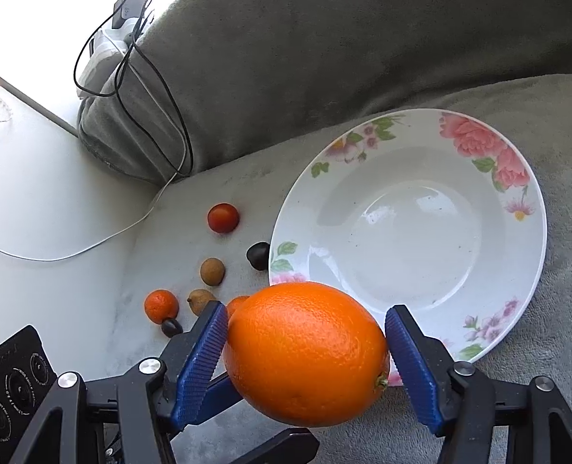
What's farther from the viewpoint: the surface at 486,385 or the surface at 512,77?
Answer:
Between the surface at 486,385 and the surface at 512,77, the object deeper in the scene is the surface at 512,77.
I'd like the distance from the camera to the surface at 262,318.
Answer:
The distance from the camera to the surface at 262,318 comes out to 0.109m.
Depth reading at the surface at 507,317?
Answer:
From the lens, the surface at 507,317 is about 0.104m away.
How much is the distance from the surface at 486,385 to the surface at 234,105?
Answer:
The segment joining the surface at 486,385 and the surface at 234,105 has a length of 0.331m.
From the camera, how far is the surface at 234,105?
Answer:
Along the camera's viewing axis, the surface at 234,105 is 0.312m out.
